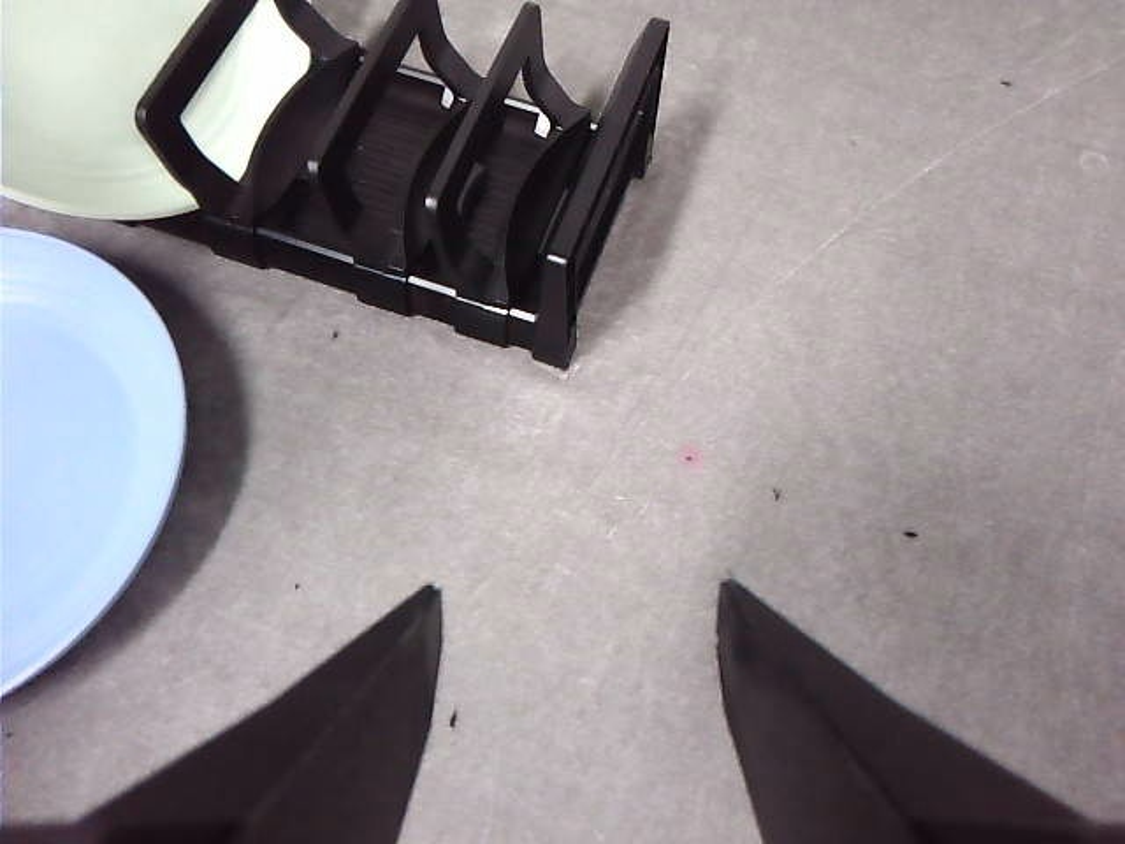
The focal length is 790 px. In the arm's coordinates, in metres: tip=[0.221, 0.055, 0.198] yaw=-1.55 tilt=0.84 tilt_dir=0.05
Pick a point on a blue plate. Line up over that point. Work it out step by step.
Blue plate: at (69, 458)
Spot straight below the gripper: (592, 730)
Gap right in the picture ≈ -0.206 m
Gap up in the picture ≈ 0.098 m
Picture right, in the arm's axes = (cos(yaw), sin(yaw)) = (cos(-1.55), sin(-1.55)) = (0.021, -1.000)
Picture up, in the arm's axes = (-sin(yaw), cos(yaw)) = (1.000, 0.021)
Move = gap right × picture right + gap up × picture up = -0.206 × (0.021, -1.000) + 0.098 × (1.000, 0.021) = (0.094, 0.208) m
Goal = tip + move = (0.221, 0.055) + (0.094, 0.208) = (0.315, 0.263) m
Length of the move = √(0.094² + 0.208²) = 0.228 m
Lined up already (within 0.02 m)? 0.228 ≥ 0.02, so no
